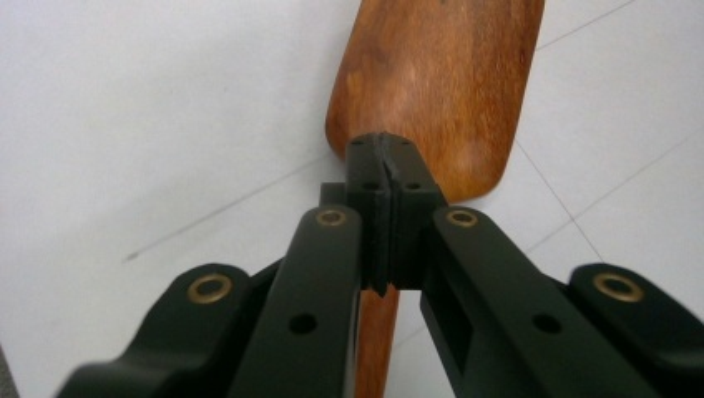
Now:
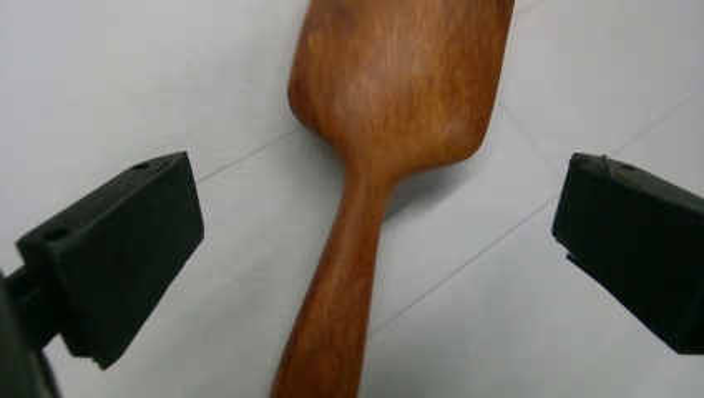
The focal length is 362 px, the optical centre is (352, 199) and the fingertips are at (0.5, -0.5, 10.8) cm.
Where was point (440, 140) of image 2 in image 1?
[464, 179]
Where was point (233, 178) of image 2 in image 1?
[268, 200]
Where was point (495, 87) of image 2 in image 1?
[514, 131]
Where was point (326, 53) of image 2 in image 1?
[364, 94]
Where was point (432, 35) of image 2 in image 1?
[461, 83]
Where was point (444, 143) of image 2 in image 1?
[467, 182]
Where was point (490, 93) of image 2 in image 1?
[509, 137]
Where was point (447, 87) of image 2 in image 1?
[472, 130]
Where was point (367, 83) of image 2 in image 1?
[401, 124]
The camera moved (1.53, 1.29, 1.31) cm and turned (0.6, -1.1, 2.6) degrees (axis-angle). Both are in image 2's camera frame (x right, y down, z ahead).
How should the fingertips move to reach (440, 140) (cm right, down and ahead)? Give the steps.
Same point in image 1: (464, 179)
Lens distortion: small
With the camera's turn undone = (464, 179) rotated by (-0.6, 1.1, -2.6) degrees = (471, 177)
Shift in y = 177 − 140 = 37 px
Pixels from centre = 177 − 199 = -22 px
Depth = (focal length × move down − pixels from centre × move ahead) / shift = (362 × 1.29 − (-22) × 1.31) / 37 = (466.98 − (-28.82)) / 37 = 495.8 / 37 = 13.4 cm
Right of the camera = (x − centre x) × depth / focal length = (440 − 352) × 13.4 / 362 = 3.3 cm
Down from the camera = (y − centre y) × depth / focal length = (140 − 199) × 13.4 / 362 = -2.2 cm
Offset = (right, down, depth) − fingertips = (3.3, -2.2, 13.4) − (0.5, -0.5, 10.8) = (2.8, -1.7, 2.6) cm
Between the fingers? no
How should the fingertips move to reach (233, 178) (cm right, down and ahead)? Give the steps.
Same point in image 1: (268, 200)
Lens distortion: small
With the camera's turn undone = (268, 200) rotated by (-0.6, 1.1, -2.6) degrees = (275, 207)
Shift in x = 275 − 233 = 42 px
Pixels from centre = 275 − 352 = -77 px
Depth = (focal length × move right − pixels from centre × move ahead) / shift = (362 × 1.53 − (-77) × 1.31) / 42 = (553.86 − (-100.87)) / 42 = 654.73 / 42 = 15.6 cm
Right of the camera = (x − centre x) × depth / focal length = (233 − 352) × 15.6 / 362 = -5.1 cm
Down from the camera = (y − centre y) × depth / focal length = (178 − 199) × 15.6 / 362 = -0.9 cm
Offset = (right, down, depth) − fingertips = (-5.1, -0.9, 15.6) − (0.5, -0.5, 10.8) = (-5.6, -0.4, 4.8) cm
Between the fingers? no
